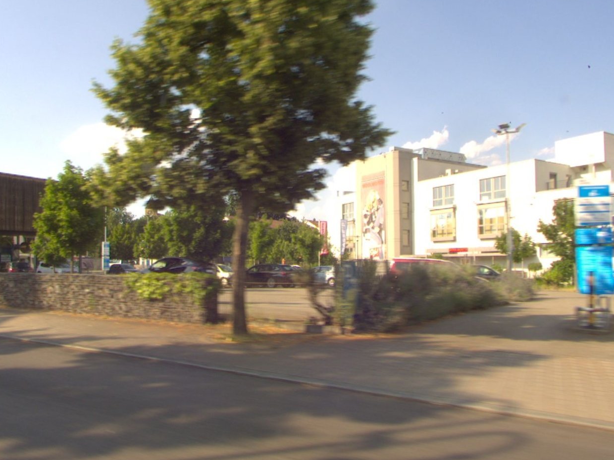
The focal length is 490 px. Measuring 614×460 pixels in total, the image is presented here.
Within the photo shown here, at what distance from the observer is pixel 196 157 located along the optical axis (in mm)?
7758

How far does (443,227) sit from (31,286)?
186 feet

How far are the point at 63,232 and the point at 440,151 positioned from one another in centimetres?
6033

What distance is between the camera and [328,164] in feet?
32.6

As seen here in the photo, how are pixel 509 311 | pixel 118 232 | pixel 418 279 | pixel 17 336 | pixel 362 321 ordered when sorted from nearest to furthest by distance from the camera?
pixel 17 336
pixel 362 321
pixel 418 279
pixel 509 311
pixel 118 232

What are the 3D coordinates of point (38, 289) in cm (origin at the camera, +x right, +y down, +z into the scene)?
(-645, 138, 1106)

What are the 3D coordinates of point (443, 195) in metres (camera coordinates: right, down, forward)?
(16.61, -4.02, 62.23)

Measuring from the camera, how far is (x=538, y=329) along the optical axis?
422 inches

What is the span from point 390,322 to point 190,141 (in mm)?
4636

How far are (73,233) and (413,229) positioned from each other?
169 ft

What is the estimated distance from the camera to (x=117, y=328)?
8607mm

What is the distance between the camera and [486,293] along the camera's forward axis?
1550 cm

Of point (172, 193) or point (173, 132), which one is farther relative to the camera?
point (173, 132)

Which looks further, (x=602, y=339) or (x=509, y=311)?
(x=509, y=311)

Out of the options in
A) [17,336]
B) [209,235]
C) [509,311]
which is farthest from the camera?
[209,235]

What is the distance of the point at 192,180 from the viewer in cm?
923

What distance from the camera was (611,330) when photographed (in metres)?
10.1

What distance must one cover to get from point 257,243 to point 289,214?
2352 centimetres

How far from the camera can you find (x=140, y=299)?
9714 mm

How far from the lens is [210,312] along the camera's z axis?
928 centimetres

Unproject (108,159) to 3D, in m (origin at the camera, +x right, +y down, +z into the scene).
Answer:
(-3.85, -1.32, 9.08)

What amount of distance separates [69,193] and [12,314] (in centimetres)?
1179
